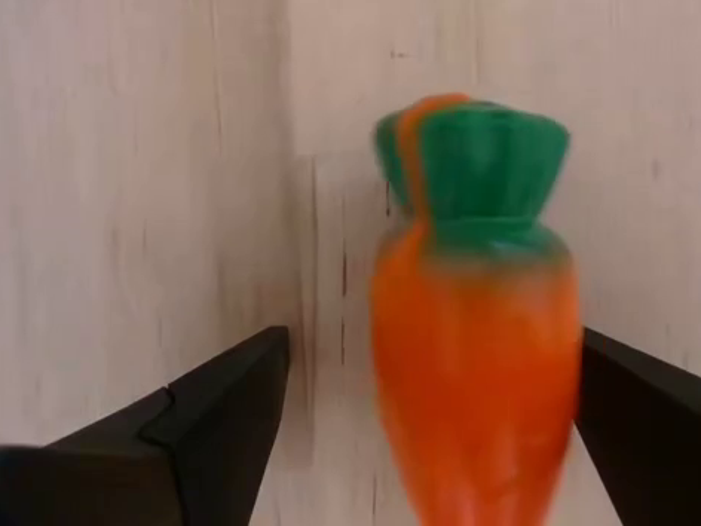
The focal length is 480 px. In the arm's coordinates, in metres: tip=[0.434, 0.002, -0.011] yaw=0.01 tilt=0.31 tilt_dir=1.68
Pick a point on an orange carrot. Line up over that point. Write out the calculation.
Orange carrot: pixel (474, 333)
Spot straight below the gripper: (431, 344)
Error right in the image ≈ 0.005 m
Error up in the image ≈ 0.009 m
Image right, in the arm's axes = (cos(yaw), sin(yaw)) = (cos(0.01), sin(0.01)) = (1.000, 0.010)
Image up, in the arm's axes = (-sin(yaw), cos(yaw)) = (-0.010, 1.000)
Move = error right × image right + error up × image up = 0.005 × (1.000, 0.010) + 0.009 × (-0.010, 1.000) = (0.005, 0.009) m
Target = tip + move = (0.434, 0.002) + (0.005, 0.009) = (0.439, 0.011) m
Distance to move = √(0.005² + 0.009²) = 0.010 m
Lined up before moving (within 0.02 m)? 0.010 < 0.02, so yes
